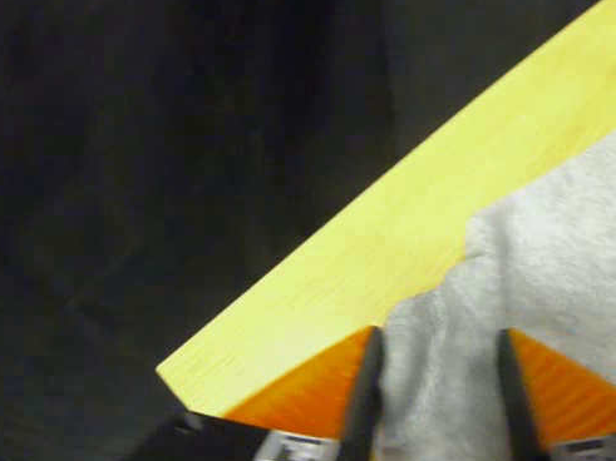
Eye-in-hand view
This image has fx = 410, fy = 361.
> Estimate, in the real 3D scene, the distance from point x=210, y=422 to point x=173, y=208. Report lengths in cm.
49.5 cm
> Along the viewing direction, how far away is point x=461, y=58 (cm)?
60.3 cm
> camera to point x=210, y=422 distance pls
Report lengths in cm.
8.3 cm
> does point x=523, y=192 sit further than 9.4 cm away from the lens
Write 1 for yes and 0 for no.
1
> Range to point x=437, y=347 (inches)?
5.2 in
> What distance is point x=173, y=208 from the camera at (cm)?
54.3 cm
